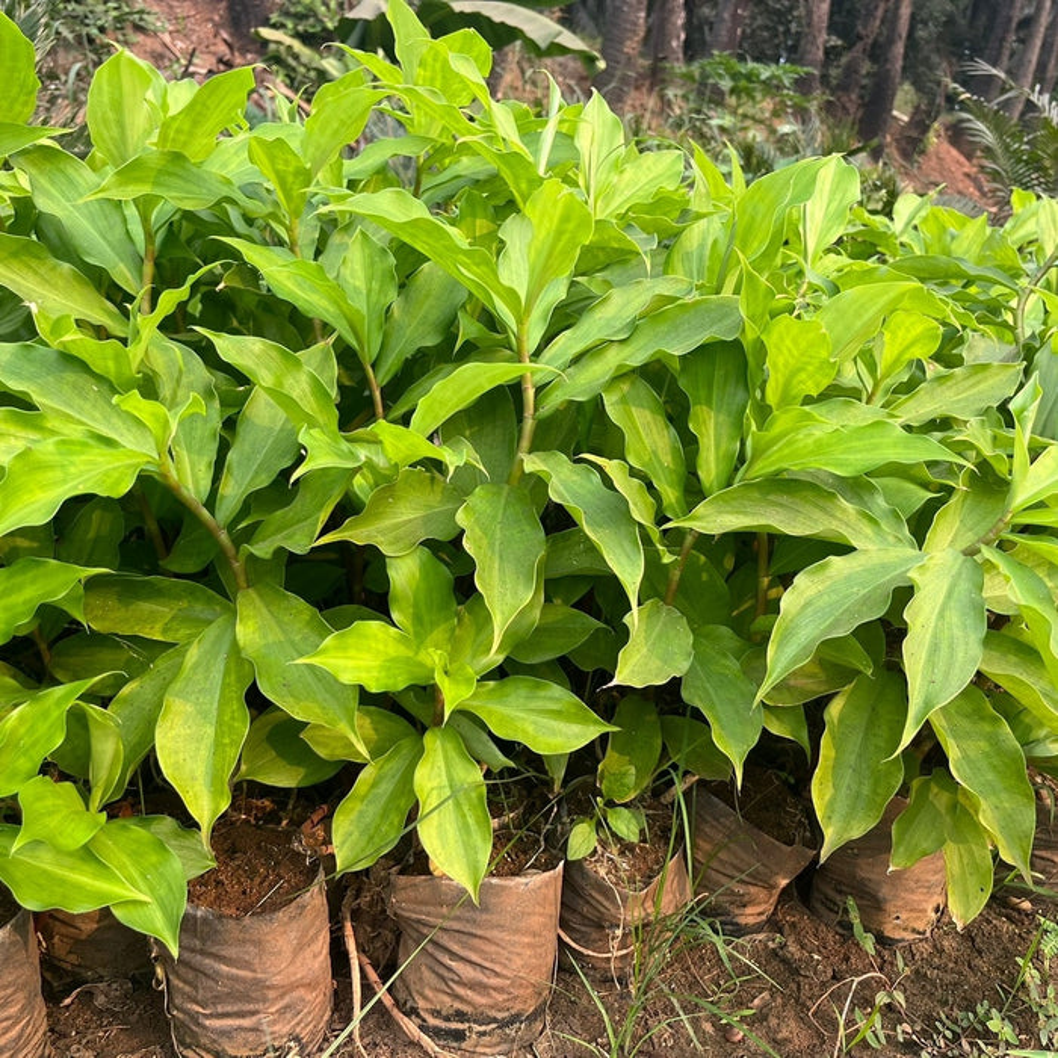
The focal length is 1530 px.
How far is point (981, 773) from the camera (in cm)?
117.8
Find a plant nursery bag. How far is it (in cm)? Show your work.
Pixel: (478, 959)
Edge pixels: (472, 1054), (485, 878)
Apparent size = sqrt((485 - 472)**2 + (1054 - 878)**2) = 176 px
Actual size ~ 14.5 cm
Distance = focal length * actual size / apparent size = 1530 * 14.5 / 176 = 126.1 cm
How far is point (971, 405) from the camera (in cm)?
122.7
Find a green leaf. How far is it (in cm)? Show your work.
Pixel: (204, 721)
Edge pixels: (204, 839), (219, 618)
Apparent size = sqrt((219 - 204)**2 + (839 - 618)**2) = 222 px
Actual size ~ 16.2 cm
Distance = focal length * actual size / apparent size = 1530 * 16.2 / 222 = 111.6 cm
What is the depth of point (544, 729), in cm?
116.2
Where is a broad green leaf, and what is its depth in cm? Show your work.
Pixel: (791, 514)
Edge pixels: (673, 523), (906, 529)
Apparent size = sqrt((906 - 673)**2 + (529 - 523)**2) = 233 px
Actual size ~ 17.1 cm
Distance = focal length * actual size / apparent size = 1530 * 17.1 / 233 = 112.3 cm
